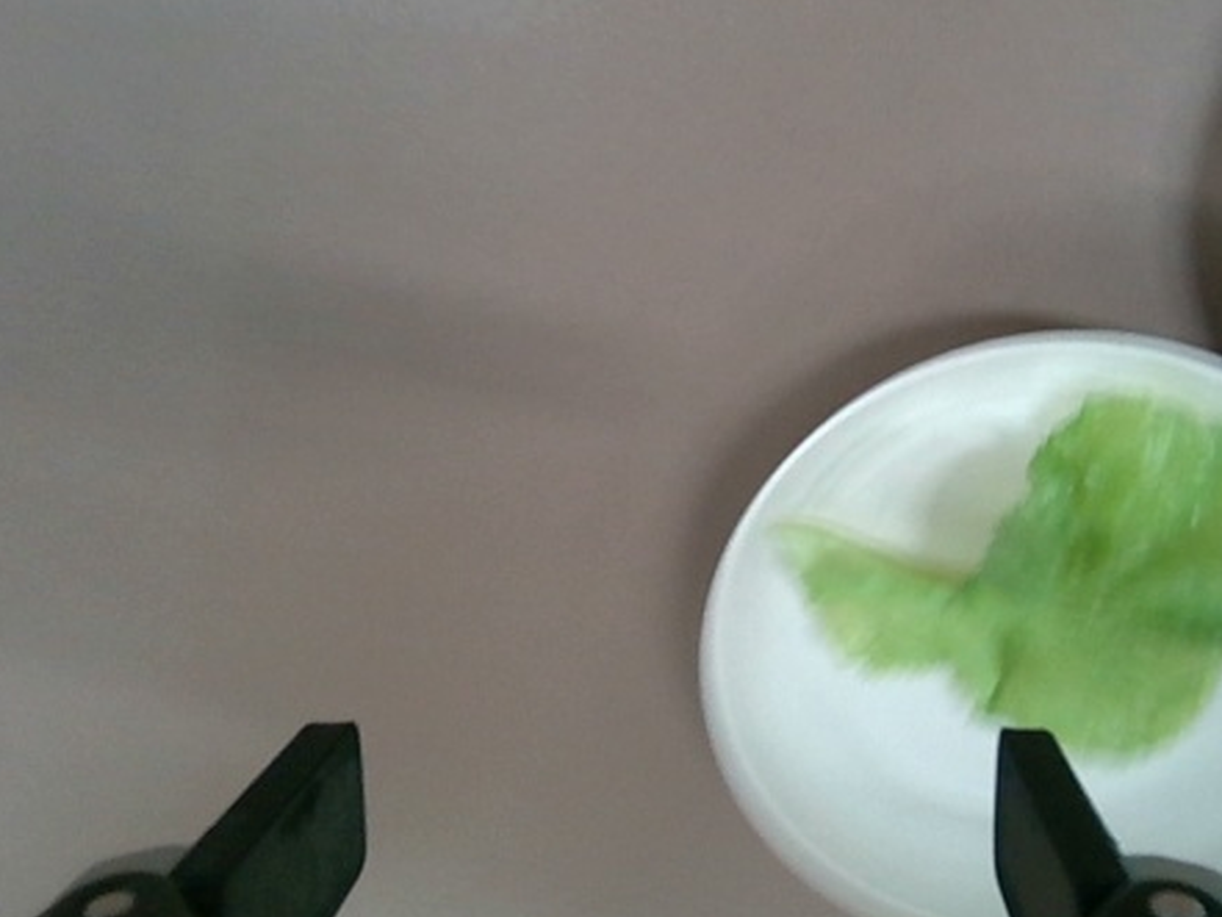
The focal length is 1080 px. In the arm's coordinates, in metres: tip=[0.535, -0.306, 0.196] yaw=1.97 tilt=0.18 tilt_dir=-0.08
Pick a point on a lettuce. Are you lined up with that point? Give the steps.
Lettuce: at (1098, 569)
Where the gripper would land: (766, 417)
Offset right in the image: about 0.109 m
Offset up in the image: about -0.047 m
Image right, in the arm's axes = (cos(yaw), sin(yaw)) = (cos(1.97), sin(1.97)) = (-0.389, 0.921)
Image up, in the arm's axes = (-sin(yaw), cos(yaw)) = (-0.921, -0.389)
Move = offset right * image right + offset up * image up = 0.109 * (-0.389, 0.921) + (-0.047) * (-0.921, -0.389) = (0.001, 0.119) m
Goal = tip + move = (0.535, -0.306) + (0.001, 0.119) = (0.536, -0.187) m
Distance to move = sqrt(0.001^2 + 0.119^2) = 0.119 m
Lined up (within 0.02 m)? 0.119 >= 0.02, so no
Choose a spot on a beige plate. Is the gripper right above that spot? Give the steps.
Beige plate: at (860, 749)
Where the gripper would land: (766, 417)
Offset right in the image: about 0.032 m
Offset up in the image: about -0.122 m
Image right, in the arm's axes = (cos(yaw), sin(yaw)) = (cos(1.97), sin(1.97)) = (-0.389, 0.921)
Image up, in the arm's axes = (-sin(yaw), cos(yaw)) = (-0.921, -0.389)
Move = offset right * image right + offset up * image up = 0.032 * (-0.389, 0.921) + (-0.122) * (-0.921, -0.389) = (0.100, 0.077) m
Goal = tip + move = (0.535, -0.306) + (0.100, 0.077) = (0.635, -0.229) m
Distance to move = sqrt(0.100^2 + 0.077^2) = 0.126 m
Lined up (within 0.02 m)? 0.126 >= 0.02, so no
